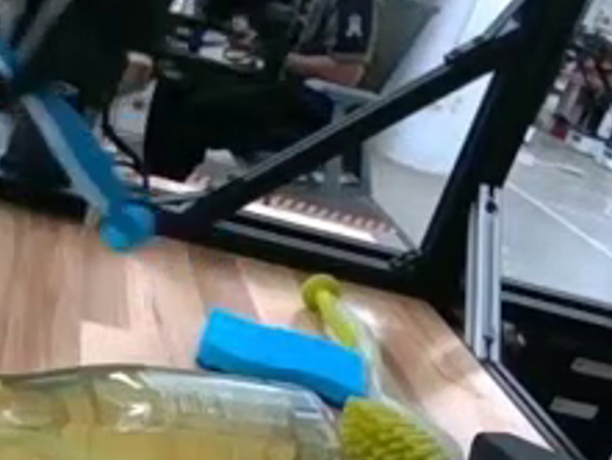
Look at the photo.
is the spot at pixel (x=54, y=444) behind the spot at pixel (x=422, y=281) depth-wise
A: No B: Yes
A
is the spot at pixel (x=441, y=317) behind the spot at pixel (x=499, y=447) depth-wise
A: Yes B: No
A
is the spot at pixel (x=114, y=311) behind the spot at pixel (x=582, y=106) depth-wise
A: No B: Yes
A
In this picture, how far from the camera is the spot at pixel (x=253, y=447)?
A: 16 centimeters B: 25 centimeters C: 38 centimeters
C
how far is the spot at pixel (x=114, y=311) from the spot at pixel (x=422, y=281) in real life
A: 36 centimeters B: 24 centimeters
A
